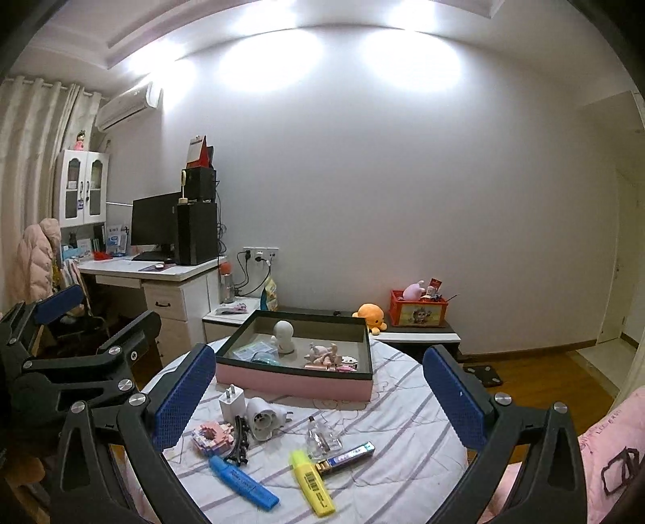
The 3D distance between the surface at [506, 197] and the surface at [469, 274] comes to 2.1 feet.
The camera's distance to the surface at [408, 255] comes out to 4.9 feet.
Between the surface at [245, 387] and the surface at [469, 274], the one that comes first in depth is the surface at [245, 387].
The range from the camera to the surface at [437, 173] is 4.4 feet.
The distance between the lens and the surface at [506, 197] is 4.3 feet.
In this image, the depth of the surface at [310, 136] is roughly 4.6 feet.
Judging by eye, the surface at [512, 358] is 5.0 feet from the camera.
